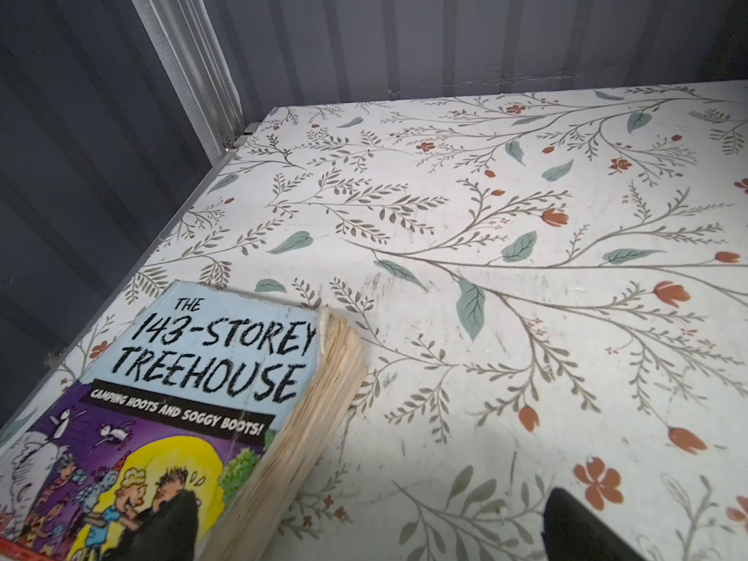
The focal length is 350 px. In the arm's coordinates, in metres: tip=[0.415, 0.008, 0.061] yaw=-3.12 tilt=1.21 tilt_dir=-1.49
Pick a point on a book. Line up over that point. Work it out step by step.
Book: at (207, 409)
Spot straight below the gripper: (385, 550)
Offset right in the image ≈ -0.069 m
Offset up in the image ≈ 0.044 m
Image right, in the arm's axes = (cos(yaw), sin(yaw)) = (cos(-3.12), sin(-3.12)) = (-1.000, -0.022)
Image up, in the arm's axes = (-sin(yaw), cos(yaw)) = (0.022, -1.000)
Move = offset right × image right + offset up × image up = -0.069 × (-1.000, -0.022) + 0.044 × (0.022, -1.000) = (0.070, -0.042) m
New position = tip + move = (0.415, 0.008) + (0.070, -0.042) = (0.485, -0.034) m
Distance to move = √(0.070² + (-0.042)²) = 0.082 m
Lined up before moving (within 0.02 m)? 0.082 ≥ 0.02, so no
